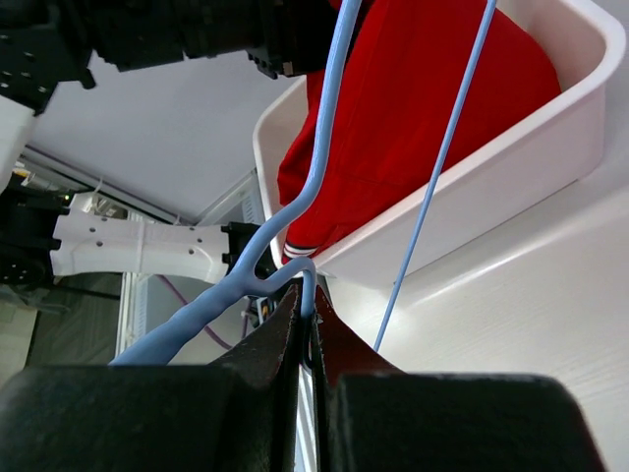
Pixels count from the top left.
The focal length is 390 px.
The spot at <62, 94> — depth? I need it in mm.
609mm
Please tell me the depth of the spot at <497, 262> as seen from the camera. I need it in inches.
16.9in
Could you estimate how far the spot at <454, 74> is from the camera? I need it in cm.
28.9cm
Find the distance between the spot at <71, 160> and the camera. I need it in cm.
70.5cm
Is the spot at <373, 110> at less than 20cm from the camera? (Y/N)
N
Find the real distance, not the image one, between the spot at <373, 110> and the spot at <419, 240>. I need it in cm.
17.0cm
